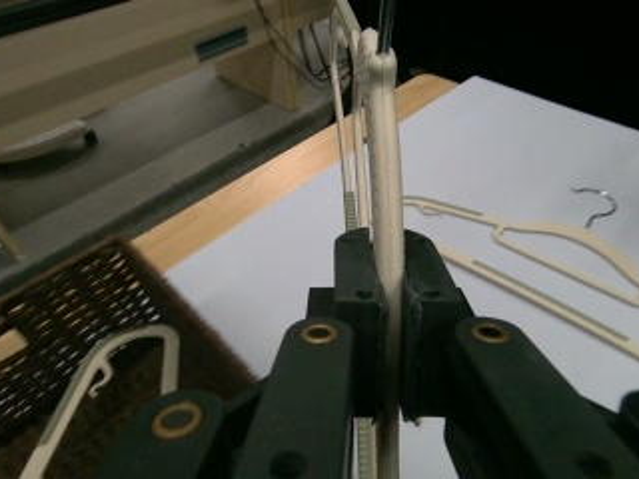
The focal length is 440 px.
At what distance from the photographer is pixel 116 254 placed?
338mm

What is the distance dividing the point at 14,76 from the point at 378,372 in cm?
143.7

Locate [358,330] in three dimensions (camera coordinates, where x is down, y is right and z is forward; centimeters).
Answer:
(1.7, 0.7, 8.0)

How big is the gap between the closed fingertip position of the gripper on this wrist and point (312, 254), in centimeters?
35.5

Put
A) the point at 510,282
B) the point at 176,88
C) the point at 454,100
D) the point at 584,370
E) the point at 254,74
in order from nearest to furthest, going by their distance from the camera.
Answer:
the point at 584,370 < the point at 510,282 < the point at 454,100 < the point at 254,74 < the point at 176,88

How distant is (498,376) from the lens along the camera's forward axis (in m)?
0.062

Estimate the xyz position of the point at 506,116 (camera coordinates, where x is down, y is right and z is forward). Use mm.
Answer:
(-182, 277, 631)

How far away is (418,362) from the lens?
8.1 cm

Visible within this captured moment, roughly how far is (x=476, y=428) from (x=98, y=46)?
149.3 cm

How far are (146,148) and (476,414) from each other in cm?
186.5

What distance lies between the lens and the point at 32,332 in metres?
0.324

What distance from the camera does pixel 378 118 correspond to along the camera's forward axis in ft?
0.288

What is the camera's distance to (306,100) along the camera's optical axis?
6.245 ft

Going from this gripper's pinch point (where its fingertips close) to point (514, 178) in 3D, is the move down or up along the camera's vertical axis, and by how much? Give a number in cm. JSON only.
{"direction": "up", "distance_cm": 8.4}

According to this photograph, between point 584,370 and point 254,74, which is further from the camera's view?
point 254,74

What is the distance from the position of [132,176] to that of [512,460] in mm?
1737

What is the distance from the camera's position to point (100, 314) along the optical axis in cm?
35.7

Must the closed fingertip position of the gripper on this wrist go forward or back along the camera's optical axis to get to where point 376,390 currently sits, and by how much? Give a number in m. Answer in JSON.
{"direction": "back", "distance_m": 0.030}

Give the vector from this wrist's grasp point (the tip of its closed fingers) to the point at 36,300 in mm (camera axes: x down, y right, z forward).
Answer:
(36, -215, 201)

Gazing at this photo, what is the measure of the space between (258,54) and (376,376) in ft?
6.372

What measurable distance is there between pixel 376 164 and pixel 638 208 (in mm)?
525

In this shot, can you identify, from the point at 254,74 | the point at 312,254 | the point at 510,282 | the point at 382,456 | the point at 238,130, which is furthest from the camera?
the point at 254,74

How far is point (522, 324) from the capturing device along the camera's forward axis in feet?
1.269

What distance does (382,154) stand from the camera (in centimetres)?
8.8

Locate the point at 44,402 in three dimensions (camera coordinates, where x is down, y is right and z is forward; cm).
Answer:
(13.2, -22.2, 35.6)

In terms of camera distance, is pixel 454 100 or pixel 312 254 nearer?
pixel 312 254

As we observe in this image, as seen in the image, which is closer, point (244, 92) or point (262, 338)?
point (262, 338)
